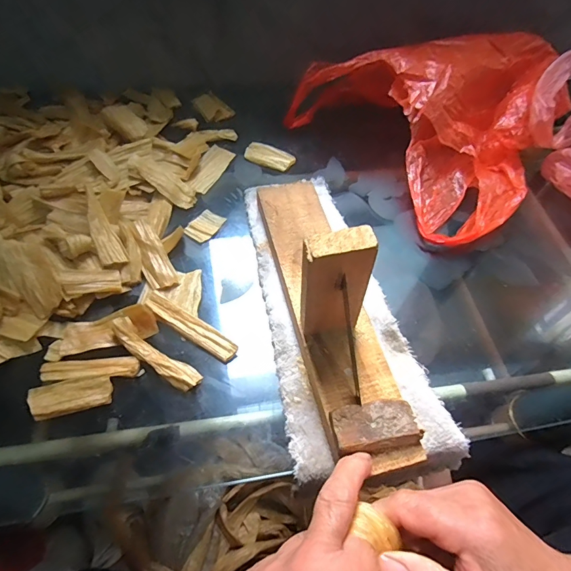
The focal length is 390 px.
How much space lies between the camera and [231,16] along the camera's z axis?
1.558ft

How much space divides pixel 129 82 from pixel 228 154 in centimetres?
18.7

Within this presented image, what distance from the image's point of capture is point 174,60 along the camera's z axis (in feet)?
1.676

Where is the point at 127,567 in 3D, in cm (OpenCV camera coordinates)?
(-19.8, 35.4, 49.4)

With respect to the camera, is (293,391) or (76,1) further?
(76,1)

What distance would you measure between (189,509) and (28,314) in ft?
1.117

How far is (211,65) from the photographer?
0.515m

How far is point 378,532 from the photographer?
217 mm

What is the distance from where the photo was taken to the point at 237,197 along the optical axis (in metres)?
0.428

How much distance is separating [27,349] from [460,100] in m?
0.498

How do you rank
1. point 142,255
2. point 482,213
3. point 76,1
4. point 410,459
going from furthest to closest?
point 76,1 > point 482,213 > point 142,255 > point 410,459

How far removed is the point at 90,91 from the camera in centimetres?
51.6

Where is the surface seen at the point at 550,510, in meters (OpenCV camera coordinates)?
(0.246, 0.209, 0.366)

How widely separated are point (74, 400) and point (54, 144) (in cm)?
27.5

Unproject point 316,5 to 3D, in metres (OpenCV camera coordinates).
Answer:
(0.037, -0.340, 0.479)

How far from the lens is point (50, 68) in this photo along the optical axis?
496mm

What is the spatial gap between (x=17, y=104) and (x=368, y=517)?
582 millimetres

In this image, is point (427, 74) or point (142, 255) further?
point (427, 74)

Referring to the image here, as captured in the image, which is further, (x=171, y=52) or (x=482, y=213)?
(x=171, y=52)

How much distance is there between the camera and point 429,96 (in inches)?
17.03

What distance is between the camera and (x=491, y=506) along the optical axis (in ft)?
0.728

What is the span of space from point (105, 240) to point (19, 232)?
0.244ft

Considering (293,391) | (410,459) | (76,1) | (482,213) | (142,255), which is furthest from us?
(76,1)
